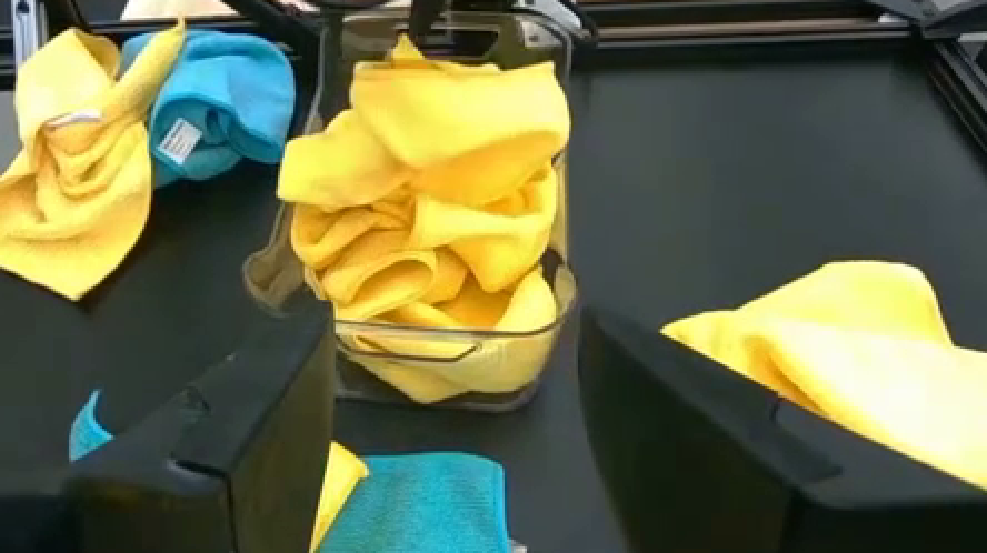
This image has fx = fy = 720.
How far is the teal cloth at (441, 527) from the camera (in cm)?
37.9
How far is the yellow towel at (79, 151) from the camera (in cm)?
54.4
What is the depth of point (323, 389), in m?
0.09
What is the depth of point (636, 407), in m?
0.09
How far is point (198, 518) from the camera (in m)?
0.05
